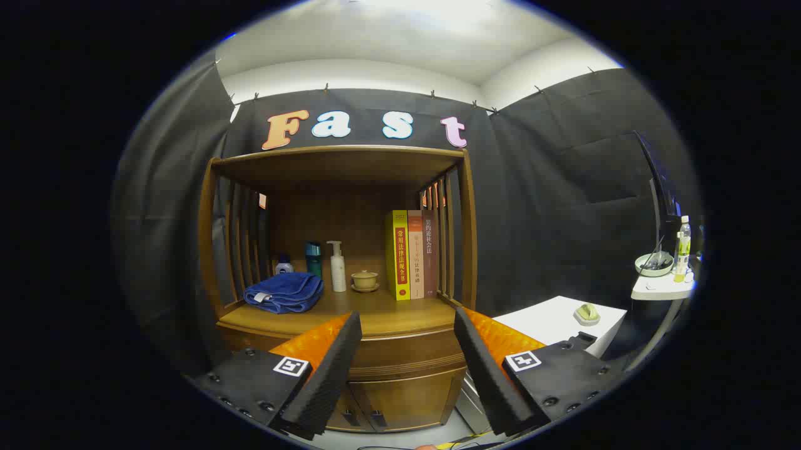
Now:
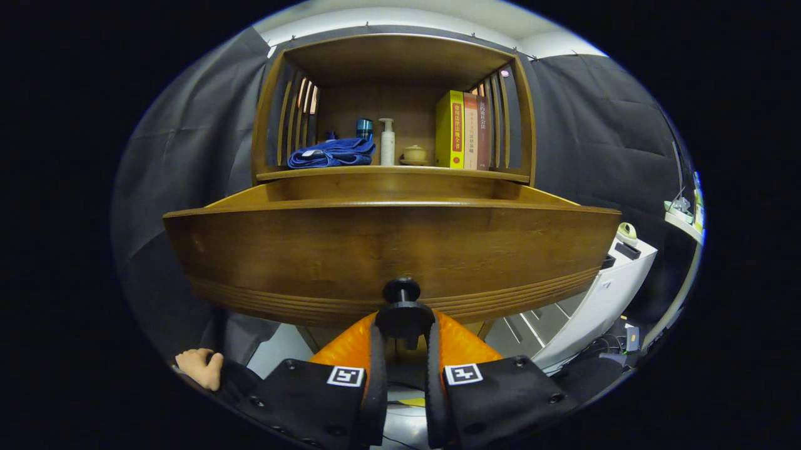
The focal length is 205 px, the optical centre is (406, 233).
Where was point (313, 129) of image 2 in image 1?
[265, 247]
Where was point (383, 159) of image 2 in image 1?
[335, 285]
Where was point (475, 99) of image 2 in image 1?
[421, 216]
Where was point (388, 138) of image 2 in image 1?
[337, 264]
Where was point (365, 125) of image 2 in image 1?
[313, 250]
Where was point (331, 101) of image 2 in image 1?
[281, 211]
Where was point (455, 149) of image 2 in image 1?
[401, 281]
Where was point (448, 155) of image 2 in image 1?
[395, 288]
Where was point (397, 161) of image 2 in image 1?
[348, 287]
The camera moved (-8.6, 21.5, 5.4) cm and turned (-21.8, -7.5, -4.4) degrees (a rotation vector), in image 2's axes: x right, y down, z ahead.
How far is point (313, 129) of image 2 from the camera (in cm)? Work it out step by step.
Same point in image 1: (265, 247)
Lens distortion: too large to triangulate
Depth by eye ≈ 61.2 cm
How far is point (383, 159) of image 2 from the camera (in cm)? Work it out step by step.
Same point in image 1: (335, 285)
Lens distortion: too large to triangulate
Depth by eye ≈ 69.1 cm
